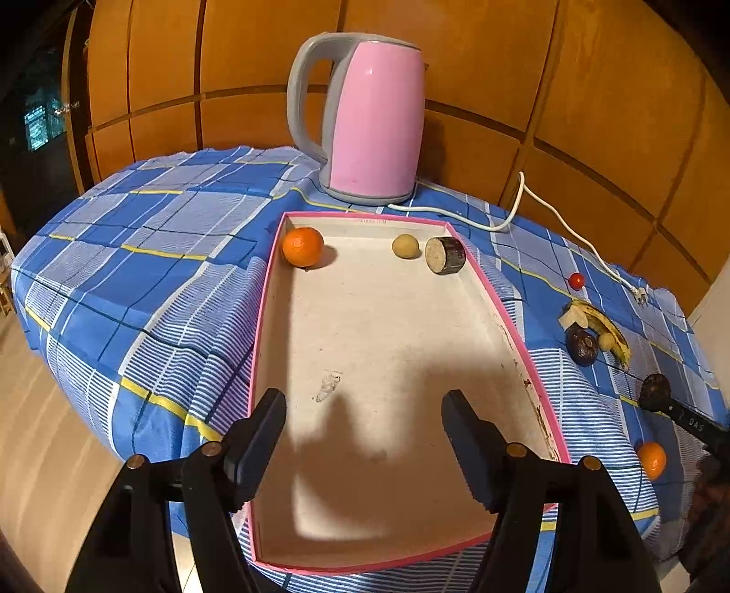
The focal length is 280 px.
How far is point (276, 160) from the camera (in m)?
0.474
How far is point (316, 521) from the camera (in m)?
0.121
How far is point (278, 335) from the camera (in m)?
0.200
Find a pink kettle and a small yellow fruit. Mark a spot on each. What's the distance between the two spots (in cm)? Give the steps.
Pink kettle: at (374, 123), depth ≈ 28.5 cm
Small yellow fruit: at (405, 247), depth ≈ 27.8 cm
Offset in the image plane ≈ 16.9 cm
Depth offset = 28.5 - 27.8 = 0.7 cm
Total distance = sqrt(offset in the image plane^2 + depth offset^2) = sqrt(16.9^2 + 0.7^2) = 16.9 cm
